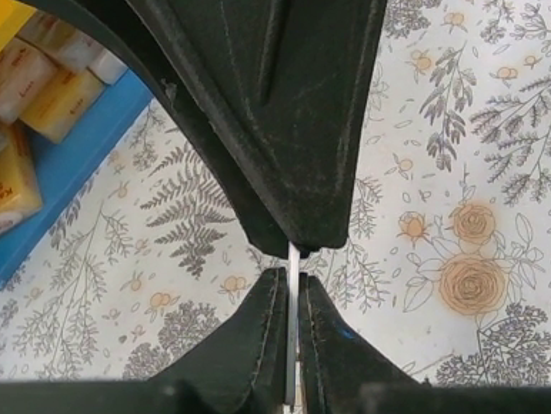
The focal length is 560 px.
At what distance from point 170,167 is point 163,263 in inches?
3.36

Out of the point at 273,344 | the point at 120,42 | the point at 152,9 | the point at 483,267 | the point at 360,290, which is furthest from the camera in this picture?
the point at 360,290

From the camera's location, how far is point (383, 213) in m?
0.38

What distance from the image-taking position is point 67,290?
0.45m

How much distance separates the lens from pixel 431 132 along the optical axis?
397 mm

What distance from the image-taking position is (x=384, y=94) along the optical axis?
0.43 metres

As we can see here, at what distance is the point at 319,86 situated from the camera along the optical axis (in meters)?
0.13

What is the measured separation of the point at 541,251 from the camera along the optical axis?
13.13 inches

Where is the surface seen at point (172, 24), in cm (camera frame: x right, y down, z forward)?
(-2.2, -3.9, 12.1)

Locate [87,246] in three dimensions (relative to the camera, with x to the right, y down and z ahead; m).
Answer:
(-0.153, 0.032, 0.463)

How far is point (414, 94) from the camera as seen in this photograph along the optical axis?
416 millimetres

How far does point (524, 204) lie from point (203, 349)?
310 millimetres

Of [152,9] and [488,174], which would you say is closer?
[152,9]

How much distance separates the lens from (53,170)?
1.641ft

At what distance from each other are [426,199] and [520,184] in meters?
0.06

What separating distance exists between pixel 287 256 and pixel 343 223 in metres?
0.03

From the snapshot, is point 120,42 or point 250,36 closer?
point 250,36

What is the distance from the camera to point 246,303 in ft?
0.38

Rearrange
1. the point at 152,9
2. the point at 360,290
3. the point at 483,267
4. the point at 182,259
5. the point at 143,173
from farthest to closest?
the point at 143,173 → the point at 182,259 → the point at 360,290 → the point at 483,267 → the point at 152,9

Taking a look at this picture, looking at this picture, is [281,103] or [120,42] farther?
[120,42]

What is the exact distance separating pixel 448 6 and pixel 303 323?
1.328ft

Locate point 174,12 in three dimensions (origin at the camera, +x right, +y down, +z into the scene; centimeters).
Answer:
(-2.2, -4.2, 12.3)

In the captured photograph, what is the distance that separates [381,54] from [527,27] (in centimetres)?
10.9
